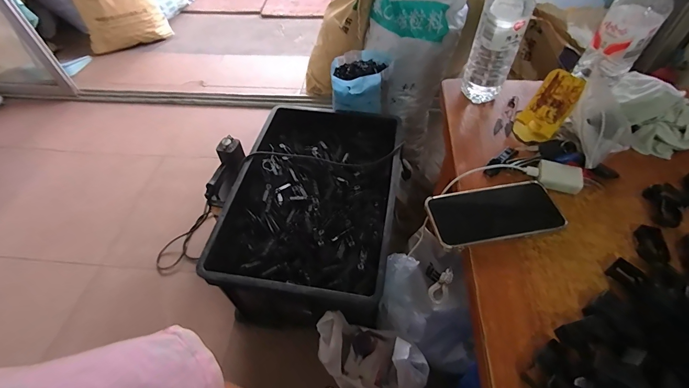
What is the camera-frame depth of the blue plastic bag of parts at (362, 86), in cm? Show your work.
Edges: (360, 50), (360, 112)
Physical size across the view ≈ 19.8 cm
Size in pixels = 112 - 50 = 62 px
Focal length ≈ 330 px
Depth = focal length * physical size / size in pixels = 330 * 19.8 / 62 = 105.4 cm
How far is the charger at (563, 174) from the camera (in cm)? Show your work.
Edges: (538, 172), (583, 182)
Physical size across the view ≈ 6.5 cm
Size in pixels = sqrt((583 - 538)^2 + (182 - 172)^2) = 46 px
Depth = focal length * physical size / size in pixels = 330 * 6.5 / 46 = 46.6 cm
